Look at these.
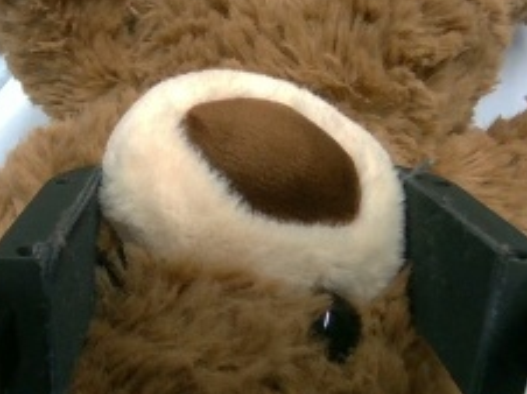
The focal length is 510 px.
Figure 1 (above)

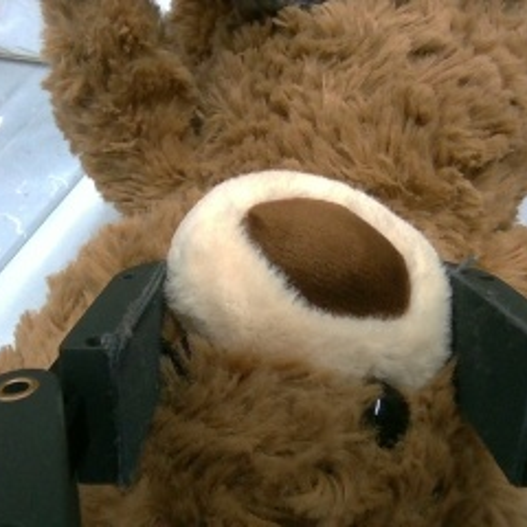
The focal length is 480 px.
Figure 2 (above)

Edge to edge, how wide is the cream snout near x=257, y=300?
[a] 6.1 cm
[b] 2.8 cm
[a]
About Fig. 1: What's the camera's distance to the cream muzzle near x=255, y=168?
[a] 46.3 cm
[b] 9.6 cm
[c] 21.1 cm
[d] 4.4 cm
[b]
